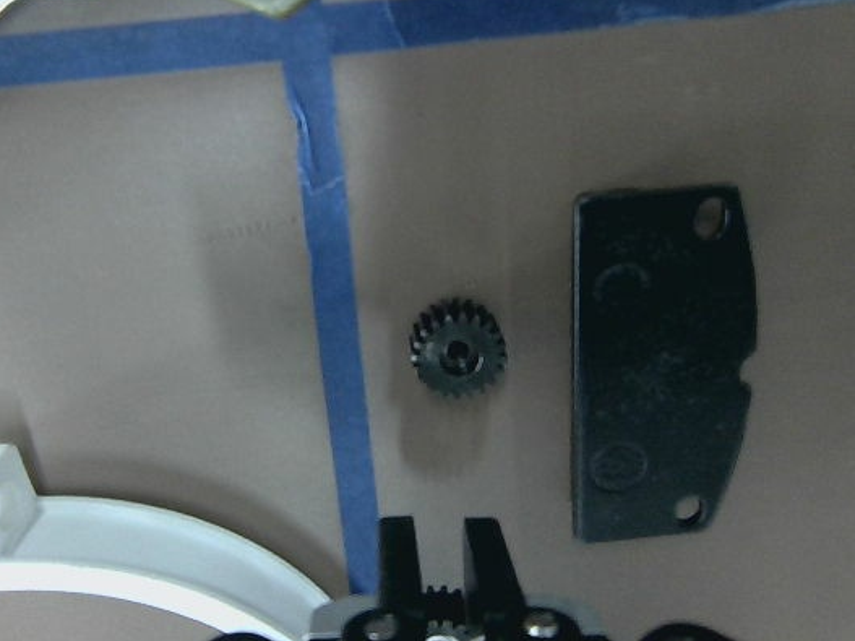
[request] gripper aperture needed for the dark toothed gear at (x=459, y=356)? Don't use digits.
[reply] Two centimetres
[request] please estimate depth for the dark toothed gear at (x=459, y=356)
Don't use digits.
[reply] Seventeen centimetres
